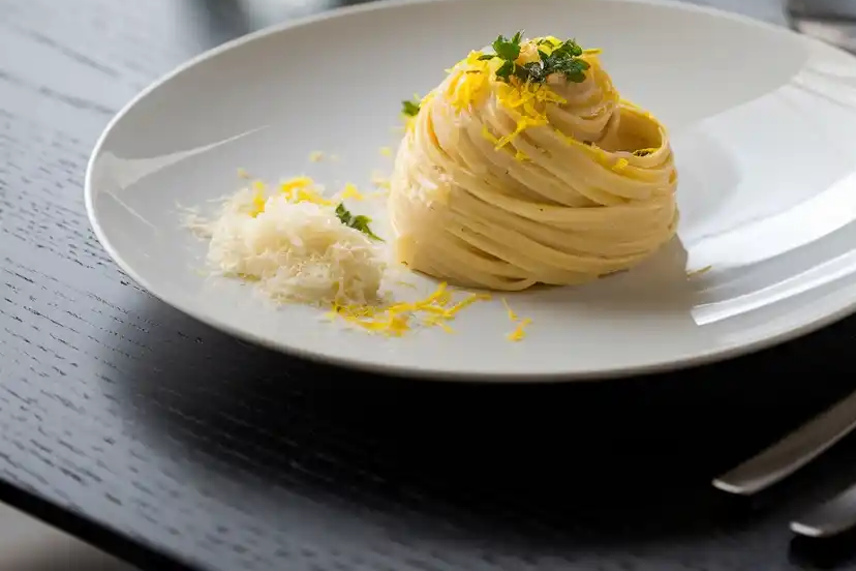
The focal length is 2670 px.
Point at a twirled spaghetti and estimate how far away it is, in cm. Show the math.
Location: (530, 176)
Opposite edges: (392, 183), (673, 169)
Apparent size = sqrt((673 - 392)**2 + (183 - 169)**2) = 281 px
True size ~ 8.5 cm
Depth = focal length * true size / apparent size = 2670 * 8.5 / 281 = 80.8 cm
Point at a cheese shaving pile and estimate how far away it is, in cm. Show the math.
Location: (317, 258)
Opposite edges: (193, 217), (451, 320)
Apparent size = sqrt((451 - 193)**2 + (320 - 217)**2) = 278 px
True size ~ 8.1 cm
Depth = focal length * true size / apparent size = 2670 * 8.1 / 278 = 77.8 cm
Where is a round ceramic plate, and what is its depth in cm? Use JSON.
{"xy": [723, 98], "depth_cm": 90.0}
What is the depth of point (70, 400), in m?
0.765
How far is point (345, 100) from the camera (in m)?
0.901
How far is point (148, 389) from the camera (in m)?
0.767
